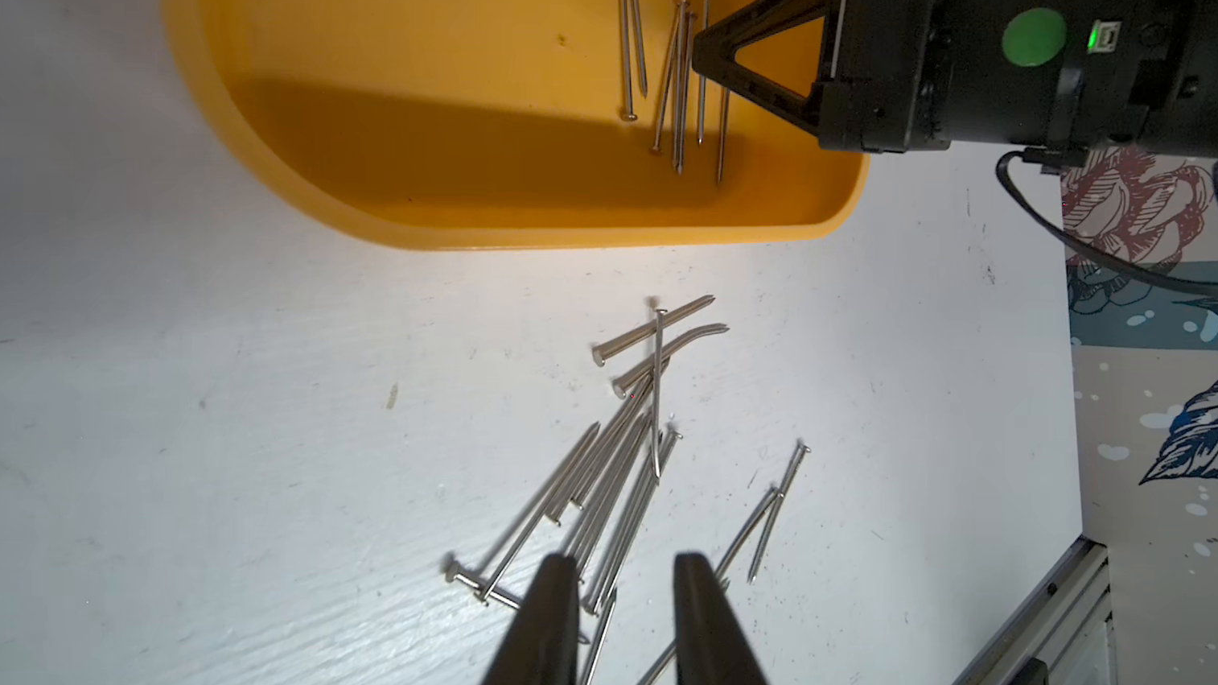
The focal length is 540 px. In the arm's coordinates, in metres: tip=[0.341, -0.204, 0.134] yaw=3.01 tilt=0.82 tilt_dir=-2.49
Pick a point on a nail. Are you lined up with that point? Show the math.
Nail: pixel (799, 452)
Spot straight below the gripper: (428, 445)
Offset right in the picture ≈ 0.206 m
Offset up in the picture ≈ -0.033 m
Picture right, in the arm's axes = (cos(yaw), sin(yaw)) = (cos(3.01), sin(3.01)) = (-0.991, 0.131)
Picture up, in the arm's axes = (-sin(yaw), cos(yaw)) = (-0.131, -0.991)
Move = offset right · picture right + offset up · picture up = 0.206 · (-0.991, 0.131) + (-0.033) · (-0.131, -0.991) = (-0.200, 0.060) m
New position = tip + move = (0.341, -0.204) + (-0.200, 0.060) = (0.141, -0.144) m
Length of the move = √((-0.200)² + 0.060²) = 0.209 m
Lined up (within 0.02 m)? 0.209 ≥ 0.02, so no
